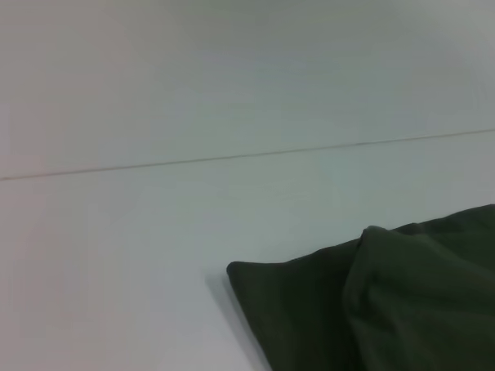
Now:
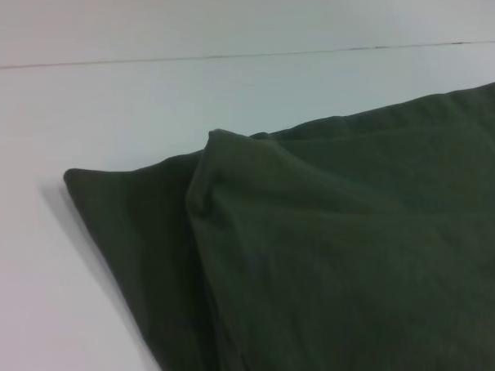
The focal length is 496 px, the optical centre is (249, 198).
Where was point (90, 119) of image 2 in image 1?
[246, 210]
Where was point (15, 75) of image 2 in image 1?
[182, 169]
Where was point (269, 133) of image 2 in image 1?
[419, 223]
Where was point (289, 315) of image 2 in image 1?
out of view
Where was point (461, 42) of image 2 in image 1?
out of view
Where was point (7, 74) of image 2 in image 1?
[176, 168]
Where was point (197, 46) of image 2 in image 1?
[341, 135]
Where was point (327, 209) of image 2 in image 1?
[490, 311]
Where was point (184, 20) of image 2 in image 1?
[328, 109]
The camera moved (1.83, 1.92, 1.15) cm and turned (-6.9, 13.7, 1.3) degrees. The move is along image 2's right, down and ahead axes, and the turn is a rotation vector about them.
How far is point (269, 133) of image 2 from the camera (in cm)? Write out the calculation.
Same point in image 1: (419, 223)
Lens distortion: small
Corrected for the turn = (419, 223) rotated by (6.9, -13.7, -1.3) degrees = (294, 161)
Shift in y = 161 - 133 = 28 px
Pixels from centre = 161 - 198 = -37 px
Depth = (focal length × move down - pixels from centre × move ahead) / shift = (496 × 1.92 - (-37) × 1.15) / 28 = (952.32 - (-42.55)) / 28 = 994.87 / 28 = 35.5 cm
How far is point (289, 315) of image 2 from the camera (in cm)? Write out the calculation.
Same point in image 1: out of view, so can't triangulate
Depth ≈ 25.1 cm
